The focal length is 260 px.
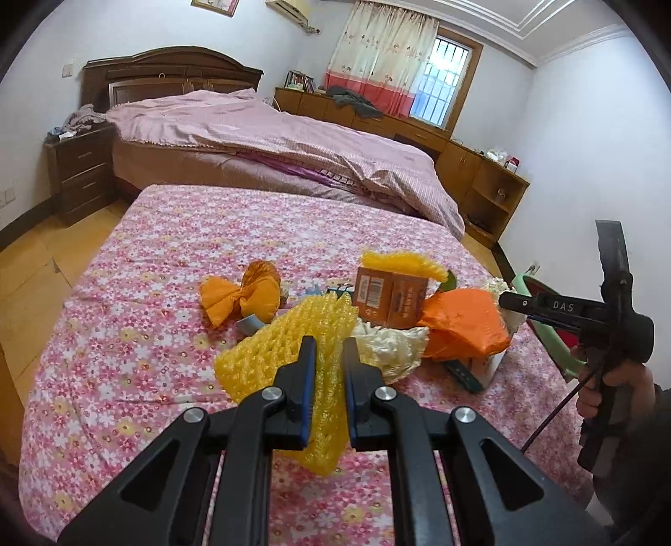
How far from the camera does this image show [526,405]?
187mm

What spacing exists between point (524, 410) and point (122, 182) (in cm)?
182.3

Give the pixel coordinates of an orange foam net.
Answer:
[466, 326]

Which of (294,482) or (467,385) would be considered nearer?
(294,482)

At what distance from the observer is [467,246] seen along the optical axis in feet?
6.981

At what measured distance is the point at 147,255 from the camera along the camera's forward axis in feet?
0.700

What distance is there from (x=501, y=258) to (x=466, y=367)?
2.339 meters

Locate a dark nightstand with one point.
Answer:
(82, 168)

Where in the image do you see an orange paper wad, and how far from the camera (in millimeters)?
(241,296), 186 millimeters

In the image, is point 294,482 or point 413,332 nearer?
point 294,482

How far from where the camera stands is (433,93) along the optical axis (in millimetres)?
2665

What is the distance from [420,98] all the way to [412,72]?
435mm

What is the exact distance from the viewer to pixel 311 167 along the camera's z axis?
848 mm

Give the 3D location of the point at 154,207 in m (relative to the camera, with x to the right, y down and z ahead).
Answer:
(-0.240, -0.095, 0.279)

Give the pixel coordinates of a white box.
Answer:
(487, 366)

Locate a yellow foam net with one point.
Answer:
[289, 340]

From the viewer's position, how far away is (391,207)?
0.815m

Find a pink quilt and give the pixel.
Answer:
[269,130]

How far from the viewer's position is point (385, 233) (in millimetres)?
388

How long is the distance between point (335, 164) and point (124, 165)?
1182 millimetres

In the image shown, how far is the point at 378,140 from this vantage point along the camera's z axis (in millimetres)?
1800

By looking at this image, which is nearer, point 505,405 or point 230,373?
point 230,373

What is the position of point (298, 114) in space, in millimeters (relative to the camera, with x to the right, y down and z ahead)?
(-433, -2109, 2849)
